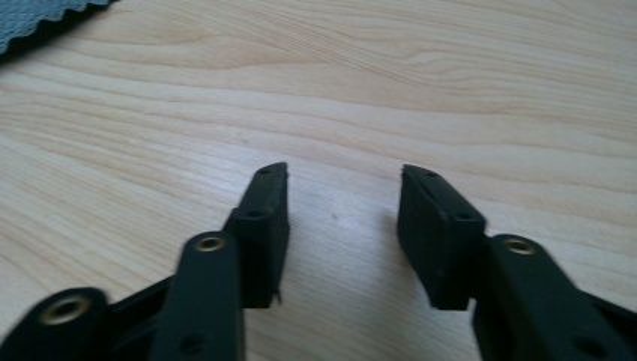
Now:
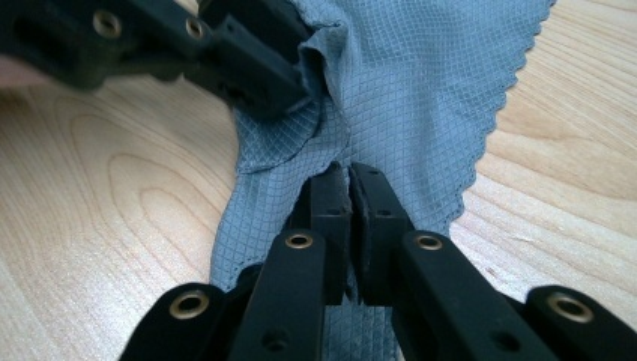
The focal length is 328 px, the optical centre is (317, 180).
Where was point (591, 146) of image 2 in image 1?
[220, 39]
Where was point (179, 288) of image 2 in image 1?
on the gripper
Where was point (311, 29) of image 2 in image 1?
out of view
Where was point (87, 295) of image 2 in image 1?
out of view
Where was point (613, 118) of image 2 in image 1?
[241, 17]
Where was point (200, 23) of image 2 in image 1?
moved
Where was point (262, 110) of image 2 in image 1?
out of view
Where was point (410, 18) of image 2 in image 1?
out of view
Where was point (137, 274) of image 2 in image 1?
out of view
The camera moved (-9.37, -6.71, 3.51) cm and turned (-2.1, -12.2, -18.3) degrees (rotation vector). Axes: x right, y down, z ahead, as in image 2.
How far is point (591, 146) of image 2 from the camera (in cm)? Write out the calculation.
Match in image 1: (220, 39)
Lens distortion: small
Without the rotation = (220, 39) rotated by (2.1, 12.2, 18.3) degrees = (340, 16)
Shift in x = 340 − 591 = -251 px
Pixels from centre = 340 − 317 = 23 px
Depth = (focal length × move right − pixels from centre × move ahead) / shift = (328 × (-9.37) − 23 × 3.51) / (-251) = (-3073.36 − 80.73) / (-251) = -3154.09 / (-251) = 12.6 cm
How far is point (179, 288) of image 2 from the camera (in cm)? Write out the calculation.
Match in image 1: it moves with the camera, so can't triangulate
Depth by eye ≈ 5.9 cm
